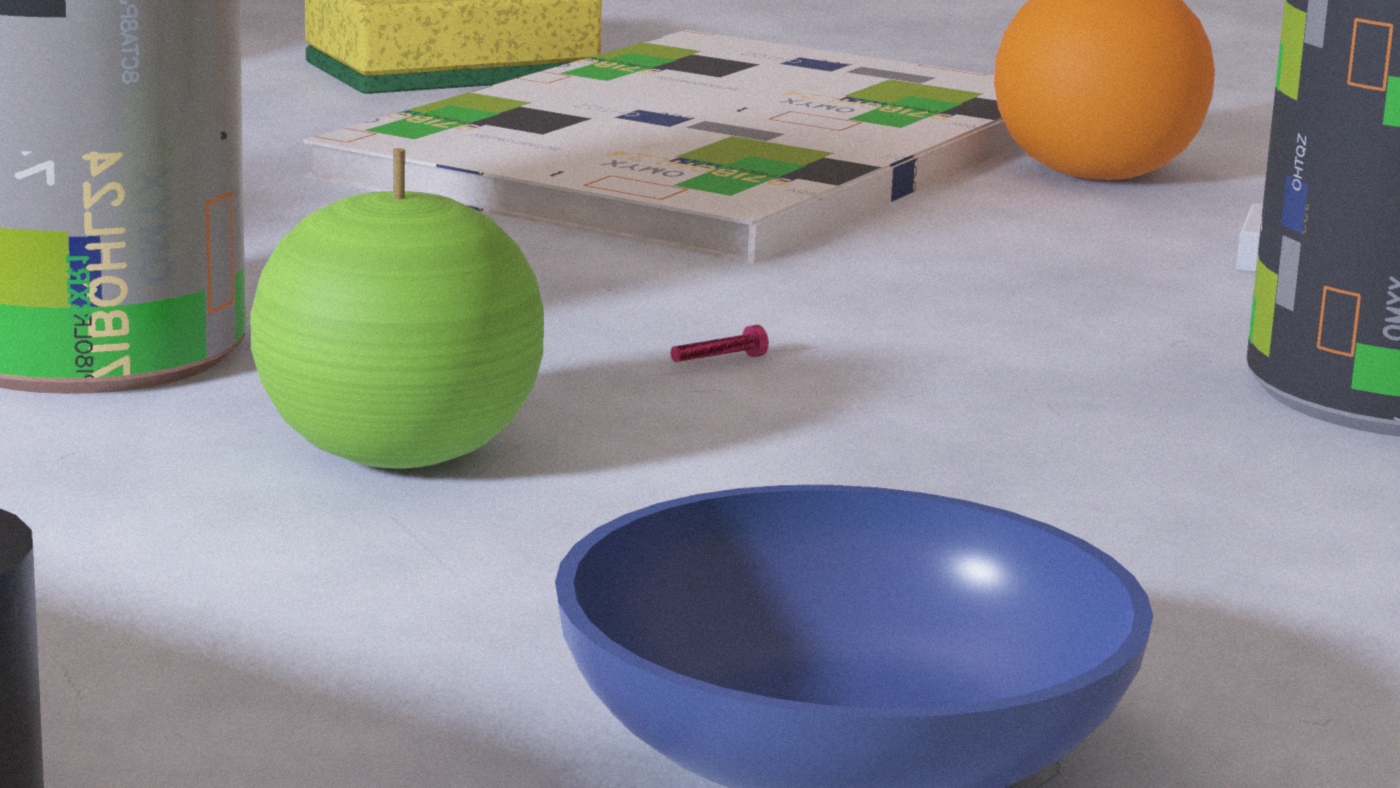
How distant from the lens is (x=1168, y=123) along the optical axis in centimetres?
80.0

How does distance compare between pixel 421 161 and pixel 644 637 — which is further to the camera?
pixel 421 161

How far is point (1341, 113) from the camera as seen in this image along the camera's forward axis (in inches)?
23.24

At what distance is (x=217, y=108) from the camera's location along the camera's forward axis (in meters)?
0.598

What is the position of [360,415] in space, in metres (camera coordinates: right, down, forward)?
(-0.068, 0.004, 0.537)

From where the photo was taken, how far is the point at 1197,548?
536 millimetres

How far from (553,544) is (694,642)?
7.0cm

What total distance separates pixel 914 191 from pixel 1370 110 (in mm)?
233

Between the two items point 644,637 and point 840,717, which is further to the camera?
point 644,637

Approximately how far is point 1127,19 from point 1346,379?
0.219 metres

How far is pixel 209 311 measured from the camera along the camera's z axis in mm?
609

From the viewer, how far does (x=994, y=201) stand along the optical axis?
797 mm

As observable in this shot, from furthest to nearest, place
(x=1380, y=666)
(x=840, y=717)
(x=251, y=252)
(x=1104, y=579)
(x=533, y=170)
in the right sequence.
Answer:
(x=533, y=170) > (x=251, y=252) > (x=1380, y=666) > (x=1104, y=579) > (x=840, y=717)

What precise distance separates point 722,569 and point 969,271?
0.268m

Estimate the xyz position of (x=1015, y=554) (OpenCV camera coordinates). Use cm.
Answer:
(5.5, 2.8, 46.7)

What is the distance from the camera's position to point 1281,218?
612 mm

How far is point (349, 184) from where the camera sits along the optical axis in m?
0.785
